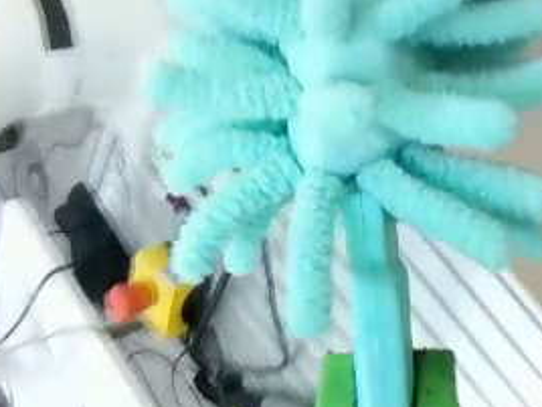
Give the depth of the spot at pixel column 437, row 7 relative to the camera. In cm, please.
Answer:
10 cm
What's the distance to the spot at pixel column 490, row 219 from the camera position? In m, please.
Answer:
0.10 m
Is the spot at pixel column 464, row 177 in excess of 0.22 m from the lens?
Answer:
No
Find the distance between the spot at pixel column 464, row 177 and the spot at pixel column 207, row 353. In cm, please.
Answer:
74 cm
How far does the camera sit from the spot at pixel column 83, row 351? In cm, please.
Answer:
85 cm
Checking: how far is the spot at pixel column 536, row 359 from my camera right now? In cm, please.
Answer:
52 cm
